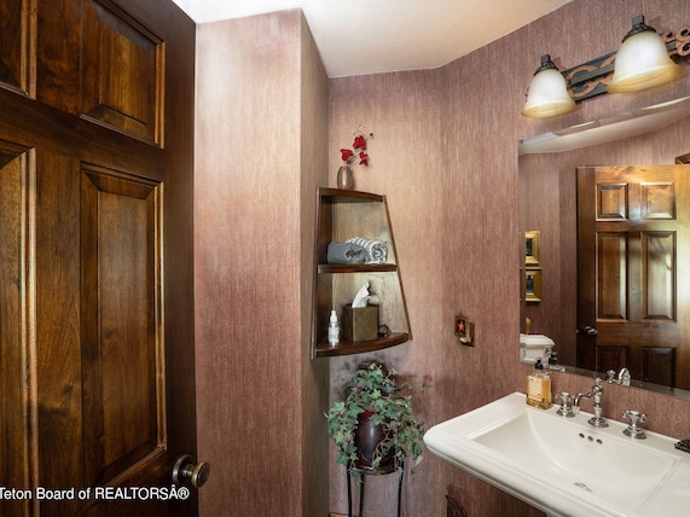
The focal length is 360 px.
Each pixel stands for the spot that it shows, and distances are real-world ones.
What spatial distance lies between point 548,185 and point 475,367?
82 cm

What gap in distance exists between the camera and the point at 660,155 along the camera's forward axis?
1.14 meters

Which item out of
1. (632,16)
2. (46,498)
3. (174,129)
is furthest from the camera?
(632,16)

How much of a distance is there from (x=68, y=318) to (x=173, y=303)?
0.25m

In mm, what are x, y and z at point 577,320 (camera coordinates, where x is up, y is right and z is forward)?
(-226, 842, 1337)

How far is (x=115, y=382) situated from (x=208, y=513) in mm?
928

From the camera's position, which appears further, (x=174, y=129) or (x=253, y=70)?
(x=253, y=70)

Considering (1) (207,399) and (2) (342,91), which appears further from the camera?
(2) (342,91)

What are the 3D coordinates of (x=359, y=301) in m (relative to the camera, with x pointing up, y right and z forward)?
(-0.19, 0.06, 1.61)

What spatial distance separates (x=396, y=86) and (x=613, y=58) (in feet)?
2.92

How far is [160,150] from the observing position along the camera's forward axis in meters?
0.82

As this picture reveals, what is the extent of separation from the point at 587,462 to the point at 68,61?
5.48 feet

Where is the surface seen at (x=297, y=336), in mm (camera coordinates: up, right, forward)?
(-279, -170, 1287)

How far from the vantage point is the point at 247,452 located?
1.31 m

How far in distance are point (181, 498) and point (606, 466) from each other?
121 centimetres

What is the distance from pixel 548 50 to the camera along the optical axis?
54.6 inches

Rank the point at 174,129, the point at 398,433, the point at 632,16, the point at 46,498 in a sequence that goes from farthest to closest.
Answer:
1. the point at 398,433
2. the point at 632,16
3. the point at 174,129
4. the point at 46,498

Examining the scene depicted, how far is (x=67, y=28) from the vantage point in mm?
615

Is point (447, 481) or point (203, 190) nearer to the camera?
point (203, 190)

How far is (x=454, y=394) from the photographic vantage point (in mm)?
1708

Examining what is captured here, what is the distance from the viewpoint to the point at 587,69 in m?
1.26

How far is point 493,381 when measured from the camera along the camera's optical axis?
61.2 inches

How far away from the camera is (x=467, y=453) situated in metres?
1.03
